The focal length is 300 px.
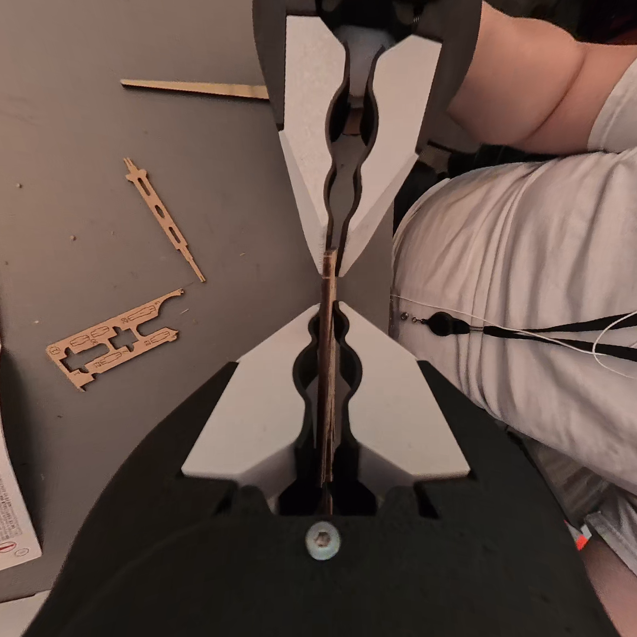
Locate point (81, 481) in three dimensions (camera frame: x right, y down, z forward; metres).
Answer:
(-0.161, 0.112, 0.207)

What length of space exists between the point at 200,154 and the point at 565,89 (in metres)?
0.35

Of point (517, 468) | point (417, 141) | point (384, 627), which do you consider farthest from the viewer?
point (417, 141)

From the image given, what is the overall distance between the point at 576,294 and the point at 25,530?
1.556 feet

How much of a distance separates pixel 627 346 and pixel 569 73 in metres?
0.26

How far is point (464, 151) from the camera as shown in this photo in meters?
0.46

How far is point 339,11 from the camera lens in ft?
0.42

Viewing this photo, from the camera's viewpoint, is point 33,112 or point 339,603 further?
point 33,112

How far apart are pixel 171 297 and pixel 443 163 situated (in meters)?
0.65

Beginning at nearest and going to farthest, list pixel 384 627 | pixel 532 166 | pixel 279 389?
pixel 384 627 < pixel 279 389 < pixel 532 166

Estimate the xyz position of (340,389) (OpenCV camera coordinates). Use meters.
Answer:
(0.022, 0.071, 0.293)

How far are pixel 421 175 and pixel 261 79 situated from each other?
0.33 meters

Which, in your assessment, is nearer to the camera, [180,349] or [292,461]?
[292,461]

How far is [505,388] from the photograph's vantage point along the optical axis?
341mm

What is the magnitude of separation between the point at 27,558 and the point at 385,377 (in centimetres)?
27.7

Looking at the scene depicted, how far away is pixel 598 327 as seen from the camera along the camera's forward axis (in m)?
0.27

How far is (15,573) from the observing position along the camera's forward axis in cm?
19.9

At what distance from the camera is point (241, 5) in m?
0.20

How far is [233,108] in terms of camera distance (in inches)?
8.31

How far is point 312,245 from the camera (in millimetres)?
149

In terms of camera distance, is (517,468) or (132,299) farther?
(132,299)

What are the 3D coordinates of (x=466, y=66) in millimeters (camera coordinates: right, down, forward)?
(62, -103, 126)

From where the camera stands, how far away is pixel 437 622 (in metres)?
0.04
